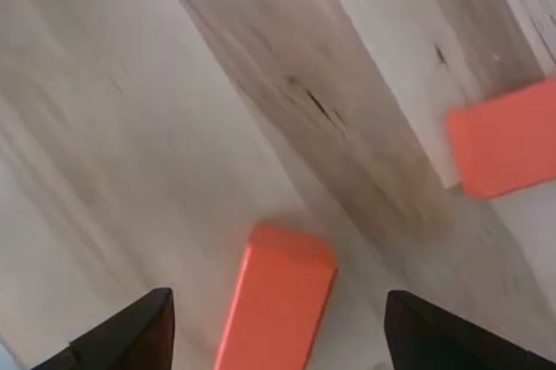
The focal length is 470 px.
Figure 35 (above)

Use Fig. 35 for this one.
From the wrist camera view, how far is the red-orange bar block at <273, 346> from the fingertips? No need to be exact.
39 millimetres

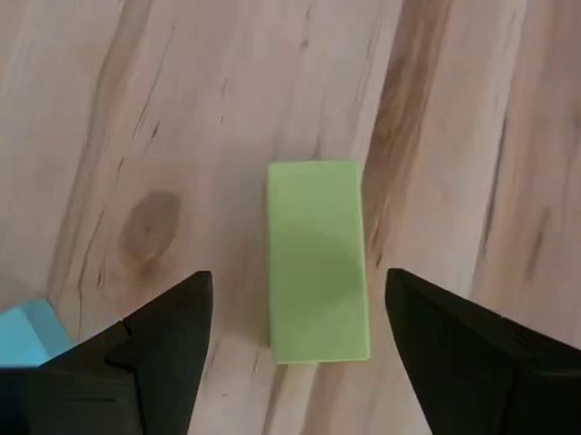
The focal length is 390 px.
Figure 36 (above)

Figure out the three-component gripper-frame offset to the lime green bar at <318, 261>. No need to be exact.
5 millimetres to the right / 2 millimetres up / 11 millimetres forward

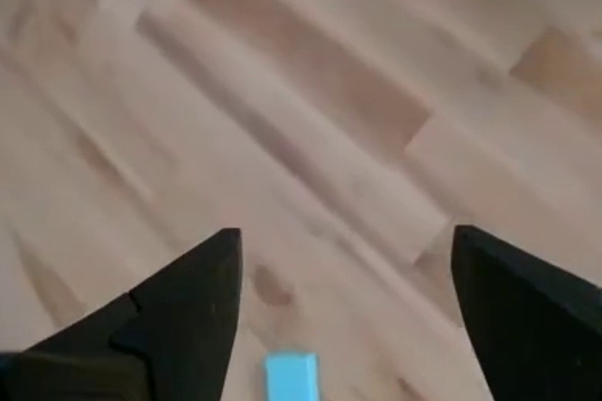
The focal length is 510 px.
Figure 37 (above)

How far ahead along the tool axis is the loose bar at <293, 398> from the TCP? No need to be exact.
140 millimetres

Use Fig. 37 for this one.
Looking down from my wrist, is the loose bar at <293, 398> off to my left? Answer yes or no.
yes

